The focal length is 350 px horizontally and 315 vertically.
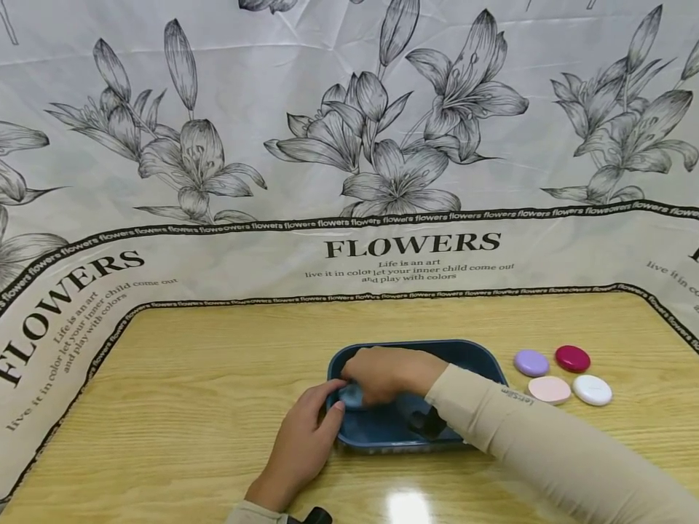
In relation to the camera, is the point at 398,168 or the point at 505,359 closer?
the point at 398,168

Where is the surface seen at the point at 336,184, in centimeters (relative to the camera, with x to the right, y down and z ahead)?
(-1.8, -12.7, 51.9)

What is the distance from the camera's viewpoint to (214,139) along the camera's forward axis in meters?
0.470

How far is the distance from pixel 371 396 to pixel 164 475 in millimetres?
298

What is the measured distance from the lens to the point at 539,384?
0.513 m

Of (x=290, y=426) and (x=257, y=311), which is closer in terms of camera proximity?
(x=290, y=426)

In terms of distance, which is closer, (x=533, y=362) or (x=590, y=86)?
(x=590, y=86)

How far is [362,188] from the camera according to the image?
0.523 metres

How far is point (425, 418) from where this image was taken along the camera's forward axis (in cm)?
41.1

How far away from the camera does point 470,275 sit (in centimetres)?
65.6

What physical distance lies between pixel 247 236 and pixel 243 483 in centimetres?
38.8

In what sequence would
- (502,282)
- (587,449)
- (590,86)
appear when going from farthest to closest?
(502,282), (590,86), (587,449)

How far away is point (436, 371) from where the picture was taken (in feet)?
1.295

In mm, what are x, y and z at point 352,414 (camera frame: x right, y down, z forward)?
(5, 236, 488)

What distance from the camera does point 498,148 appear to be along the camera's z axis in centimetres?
48.6

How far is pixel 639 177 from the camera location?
533 mm

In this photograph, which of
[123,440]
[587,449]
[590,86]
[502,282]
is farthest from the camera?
[502,282]

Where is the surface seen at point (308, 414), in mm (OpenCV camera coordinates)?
(-51, 211, 439)

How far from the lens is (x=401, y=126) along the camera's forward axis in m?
0.462

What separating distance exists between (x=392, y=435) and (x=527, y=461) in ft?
0.607

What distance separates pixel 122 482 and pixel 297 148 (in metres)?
0.535

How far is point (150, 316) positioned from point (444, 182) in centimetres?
61.6

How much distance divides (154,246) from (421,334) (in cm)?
49.5
